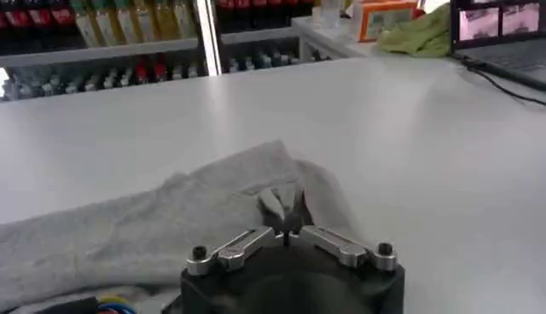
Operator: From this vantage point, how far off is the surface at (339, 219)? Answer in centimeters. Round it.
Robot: 24 centimeters
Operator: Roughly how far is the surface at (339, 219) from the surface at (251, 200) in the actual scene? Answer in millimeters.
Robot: 78 millimeters
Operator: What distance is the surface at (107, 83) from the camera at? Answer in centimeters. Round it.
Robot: 115 centimeters
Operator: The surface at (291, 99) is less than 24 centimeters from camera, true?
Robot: nope
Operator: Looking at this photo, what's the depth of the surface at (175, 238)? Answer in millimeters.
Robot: 222 millimeters
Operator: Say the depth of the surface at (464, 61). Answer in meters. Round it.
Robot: 0.53 meters
